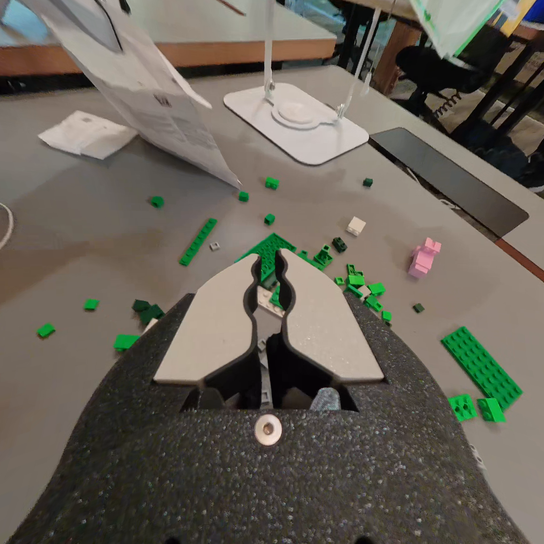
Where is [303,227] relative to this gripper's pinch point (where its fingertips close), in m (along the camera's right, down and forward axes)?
(0.039, -0.042, 0.124)

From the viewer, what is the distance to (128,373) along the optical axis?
6.5cm

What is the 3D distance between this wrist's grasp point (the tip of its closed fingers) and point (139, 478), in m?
0.114

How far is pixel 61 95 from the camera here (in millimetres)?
341

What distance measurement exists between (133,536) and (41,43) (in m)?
0.539

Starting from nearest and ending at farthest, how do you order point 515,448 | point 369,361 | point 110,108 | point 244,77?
point 369,361
point 515,448
point 110,108
point 244,77

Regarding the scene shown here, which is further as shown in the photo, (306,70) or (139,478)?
(306,70)

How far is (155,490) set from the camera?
4.1cm

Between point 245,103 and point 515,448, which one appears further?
point 245,103

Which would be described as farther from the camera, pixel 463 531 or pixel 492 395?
pixel 492 395

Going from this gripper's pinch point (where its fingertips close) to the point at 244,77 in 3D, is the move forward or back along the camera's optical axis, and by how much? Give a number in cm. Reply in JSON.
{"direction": "forward", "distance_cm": 31.3}

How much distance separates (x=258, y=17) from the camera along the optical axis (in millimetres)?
527

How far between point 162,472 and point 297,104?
492 mm

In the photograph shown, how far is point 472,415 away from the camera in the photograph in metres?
0.179

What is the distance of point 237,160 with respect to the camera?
1.043ft

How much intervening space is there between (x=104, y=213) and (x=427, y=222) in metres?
0.386

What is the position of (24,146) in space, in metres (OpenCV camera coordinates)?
(-0.300, -0.152, 0.276)

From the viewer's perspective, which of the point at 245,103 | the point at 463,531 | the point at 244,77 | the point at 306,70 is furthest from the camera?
the point at 306,70

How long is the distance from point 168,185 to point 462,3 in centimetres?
33.8

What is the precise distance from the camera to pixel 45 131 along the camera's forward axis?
295 mm

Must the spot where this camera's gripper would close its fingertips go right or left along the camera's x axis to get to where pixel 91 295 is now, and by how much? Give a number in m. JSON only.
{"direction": "left", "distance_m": 0.153}

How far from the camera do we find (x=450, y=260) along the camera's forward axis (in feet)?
0.888

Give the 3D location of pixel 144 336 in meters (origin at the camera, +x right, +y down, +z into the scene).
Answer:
(-0.042, 0.022, 0.076)

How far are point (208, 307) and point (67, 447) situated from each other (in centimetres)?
5.0

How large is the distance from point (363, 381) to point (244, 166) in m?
0.311

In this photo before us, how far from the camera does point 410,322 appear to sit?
8.70 inches

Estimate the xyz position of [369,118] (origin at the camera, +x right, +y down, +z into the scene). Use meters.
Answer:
(0.185, -0.293, 0.434)
